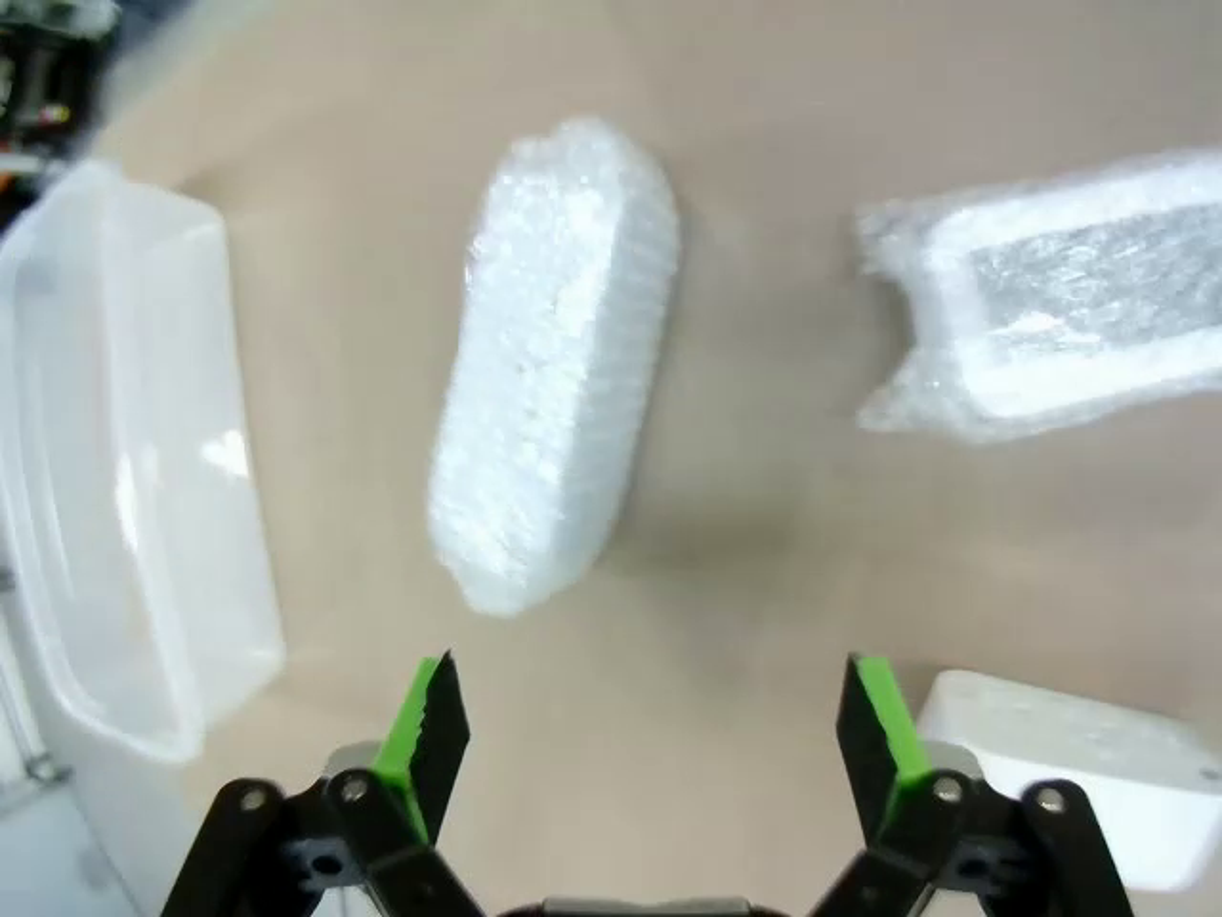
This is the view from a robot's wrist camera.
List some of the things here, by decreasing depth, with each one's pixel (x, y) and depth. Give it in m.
1. clear plastic container: [155, 279], 0.295 m
2. bubble wrapped package: [573, 251], 0.207 m
3. bubble wrapped package: [1075, 298], 0.177 m
4. white box: [1154, 789], 0.167 m

